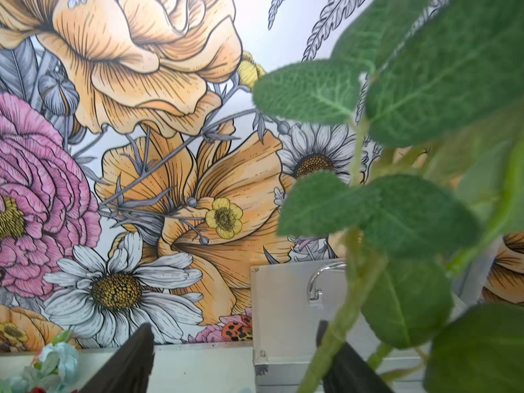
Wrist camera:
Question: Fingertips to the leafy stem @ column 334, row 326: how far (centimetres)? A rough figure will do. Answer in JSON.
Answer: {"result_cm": 4}

